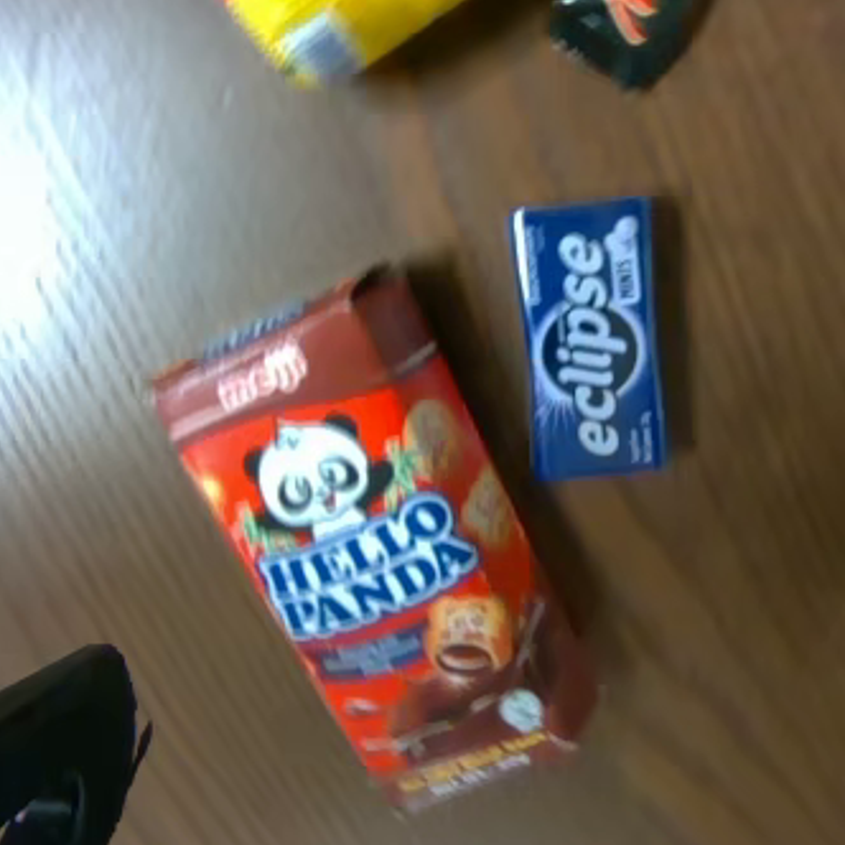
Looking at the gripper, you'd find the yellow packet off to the left in this shot.
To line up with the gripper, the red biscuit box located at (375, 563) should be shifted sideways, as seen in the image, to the right.
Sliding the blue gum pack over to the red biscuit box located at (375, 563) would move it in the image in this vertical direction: down.
